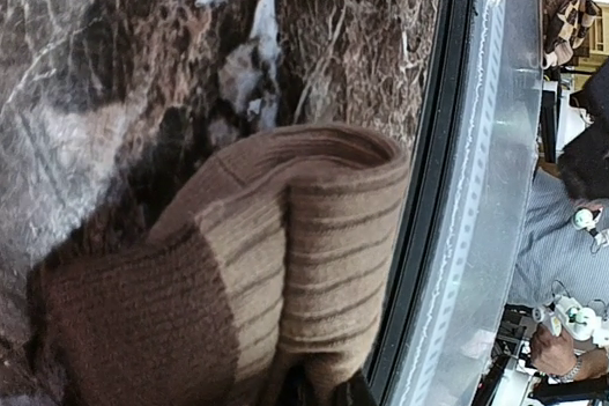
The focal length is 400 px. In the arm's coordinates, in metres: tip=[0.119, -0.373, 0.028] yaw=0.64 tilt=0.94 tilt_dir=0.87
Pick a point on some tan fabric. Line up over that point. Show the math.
Tan fabric: at (254, 279)
Spot straight below the gripper: (271, 351)
Gap right in the picture ~ -0.021 m
Gap up in the picture ~ 0.038 m
Picture right, in the arm's axes = (cos(yaw), sin(yaw)) = (cos(0.64), sin(0.64)) = (0.802, 0.597)
Picture up, in the arm's axes = (-sin(yaw), cos(yaw)) = (-0.597, 0.802)
Move = gap right * picture right + gap up * picture up = -0.021 * (0.802, 0.597) + 0.038 * (-0.597, 0.802) = (-0.040, 0.018) m
New position = tip + move = (0.119, -0.373) + (-0.040, 0.018) = (0.079, -0.355) m
Distance to move = sqrt((-0.040)**2 + 0.018**2) = 0.044 m
Lined up before moving (within 0.02 m)? 0.044 >= 0.02, so no
